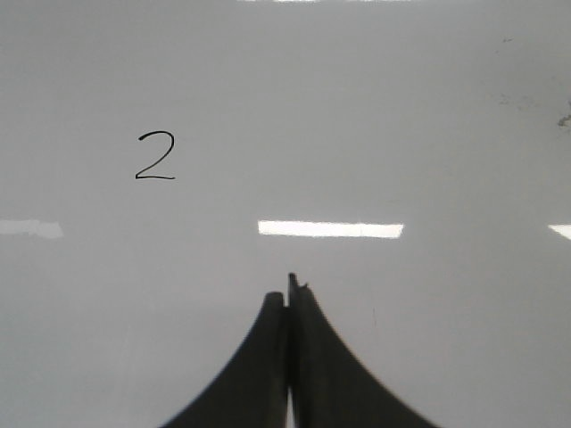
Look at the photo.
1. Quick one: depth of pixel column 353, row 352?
Around 35.4 cm.
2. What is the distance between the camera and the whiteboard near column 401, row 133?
Around 38.2 cm.
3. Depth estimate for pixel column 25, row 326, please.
Around 36.7 cm.
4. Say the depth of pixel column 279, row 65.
Around 39.6 cm.
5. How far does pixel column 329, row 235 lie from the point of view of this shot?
Around 37.0 cm.
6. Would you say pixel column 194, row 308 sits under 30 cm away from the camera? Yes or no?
No.
